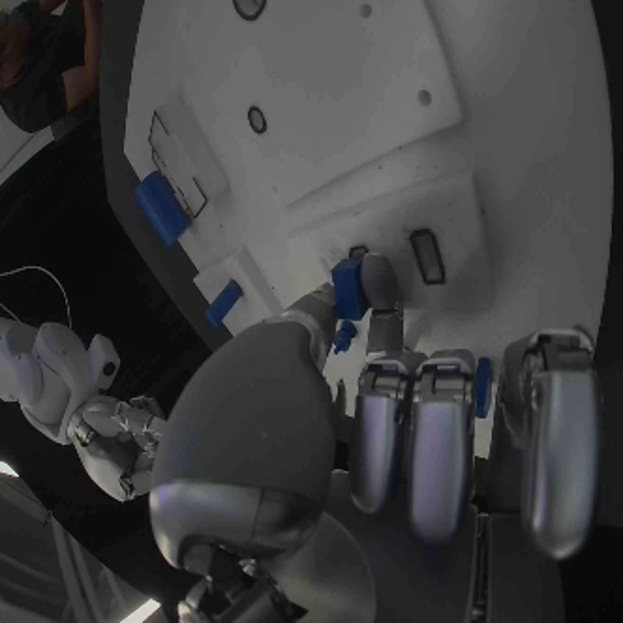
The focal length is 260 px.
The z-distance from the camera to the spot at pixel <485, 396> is 10.9 cm.
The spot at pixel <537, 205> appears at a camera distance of 6.2 cm.
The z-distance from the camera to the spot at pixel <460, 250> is 8.7 cm.
